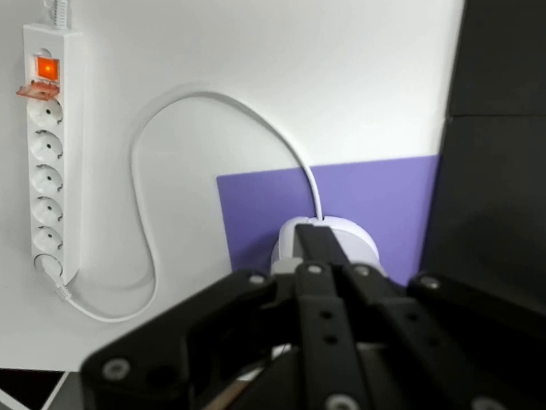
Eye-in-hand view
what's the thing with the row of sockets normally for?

powering several devices from one outlet

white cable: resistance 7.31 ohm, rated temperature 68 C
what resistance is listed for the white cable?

7.31 ohm

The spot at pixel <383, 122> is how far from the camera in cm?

46.9 cm

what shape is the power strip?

It's a long, narrow rectangle with a rounded end.

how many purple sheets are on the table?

just one

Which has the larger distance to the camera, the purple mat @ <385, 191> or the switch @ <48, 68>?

the purple mat

